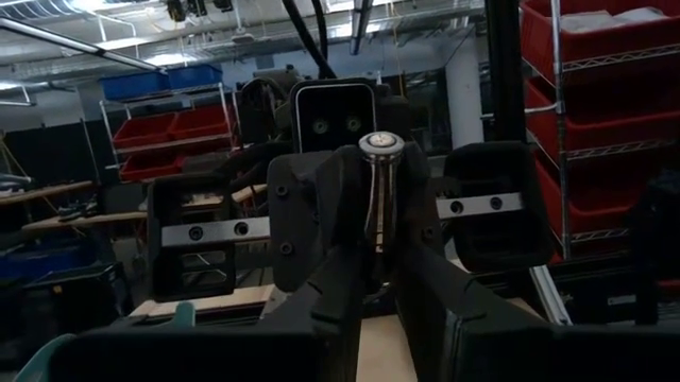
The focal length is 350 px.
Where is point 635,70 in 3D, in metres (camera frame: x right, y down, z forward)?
(1.064, -0.448, 1.232)

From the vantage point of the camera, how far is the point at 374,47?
428.3 cm

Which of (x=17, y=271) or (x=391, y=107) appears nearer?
(x=391, y=107)

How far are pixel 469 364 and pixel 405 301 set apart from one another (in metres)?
0.037

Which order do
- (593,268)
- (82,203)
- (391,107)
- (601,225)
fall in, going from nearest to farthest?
(391,107), (593,268), (601,225), (82,203)

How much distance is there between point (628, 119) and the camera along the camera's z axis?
1225mm

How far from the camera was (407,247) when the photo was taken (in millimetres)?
96

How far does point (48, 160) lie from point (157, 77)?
170.5cm

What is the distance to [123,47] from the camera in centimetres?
381.0

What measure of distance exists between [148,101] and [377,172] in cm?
396.6

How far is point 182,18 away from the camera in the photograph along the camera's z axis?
3.744m

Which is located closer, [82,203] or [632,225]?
[632,225]

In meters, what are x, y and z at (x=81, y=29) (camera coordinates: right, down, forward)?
(-2.784, -1.761, 3.627)

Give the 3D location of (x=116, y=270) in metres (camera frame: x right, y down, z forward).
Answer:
(-1.383, 0.466, 2.086)

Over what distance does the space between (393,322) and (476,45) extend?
14.579ft

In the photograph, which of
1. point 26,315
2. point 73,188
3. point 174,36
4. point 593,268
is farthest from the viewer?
point 174,36

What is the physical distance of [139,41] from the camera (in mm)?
3841

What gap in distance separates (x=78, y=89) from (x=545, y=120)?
15.561ft

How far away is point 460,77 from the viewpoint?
4218 mm

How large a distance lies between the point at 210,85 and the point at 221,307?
123.63 inches

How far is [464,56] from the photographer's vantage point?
4.202 metres

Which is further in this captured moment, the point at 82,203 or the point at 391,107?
the point at 82,203

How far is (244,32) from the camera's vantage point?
3.886 meters
